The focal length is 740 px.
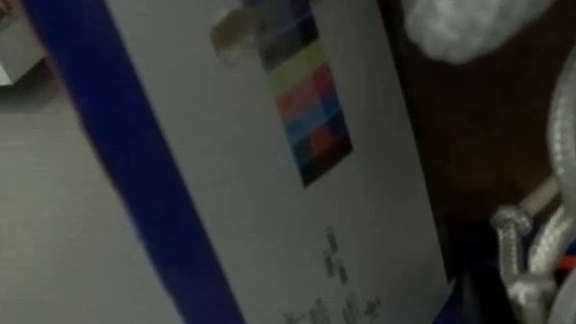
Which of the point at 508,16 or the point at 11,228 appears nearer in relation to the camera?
the point at 508,16

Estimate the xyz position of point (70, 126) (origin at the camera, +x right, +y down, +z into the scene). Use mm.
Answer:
(-96, -15, 351)

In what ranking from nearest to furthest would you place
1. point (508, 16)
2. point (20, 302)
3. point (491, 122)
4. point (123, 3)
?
point (508, 16), point (123, 3), point (20, 302), point (491, 122)

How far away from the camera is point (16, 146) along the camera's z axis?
0.344 meters

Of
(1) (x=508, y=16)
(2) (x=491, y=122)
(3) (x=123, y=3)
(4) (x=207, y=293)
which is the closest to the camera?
(1) (x=508, y=16)

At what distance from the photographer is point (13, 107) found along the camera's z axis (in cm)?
37.3

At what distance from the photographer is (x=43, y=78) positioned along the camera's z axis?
391 mm

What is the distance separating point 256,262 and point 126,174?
0.109ft

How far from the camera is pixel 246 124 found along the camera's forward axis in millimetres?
134

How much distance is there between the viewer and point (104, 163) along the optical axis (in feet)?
0.403

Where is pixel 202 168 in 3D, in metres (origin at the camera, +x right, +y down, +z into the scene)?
(-0.014, 0.001, 0.131)

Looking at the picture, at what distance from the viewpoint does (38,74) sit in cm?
39.6

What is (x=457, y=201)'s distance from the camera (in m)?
0.250

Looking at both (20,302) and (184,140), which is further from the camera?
(20,302)

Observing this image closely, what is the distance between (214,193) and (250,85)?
0.80 inches

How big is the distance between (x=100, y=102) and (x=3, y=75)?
0.260m

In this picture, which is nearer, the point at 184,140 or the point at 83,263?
the point at 184,140

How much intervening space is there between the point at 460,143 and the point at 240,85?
0.165 m

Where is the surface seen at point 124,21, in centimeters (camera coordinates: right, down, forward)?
(-2.4, -2.0, 11.5)

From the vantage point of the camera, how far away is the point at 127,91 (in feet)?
0.390

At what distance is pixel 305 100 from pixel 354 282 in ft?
0.152

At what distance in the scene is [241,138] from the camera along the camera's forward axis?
0.134 metres
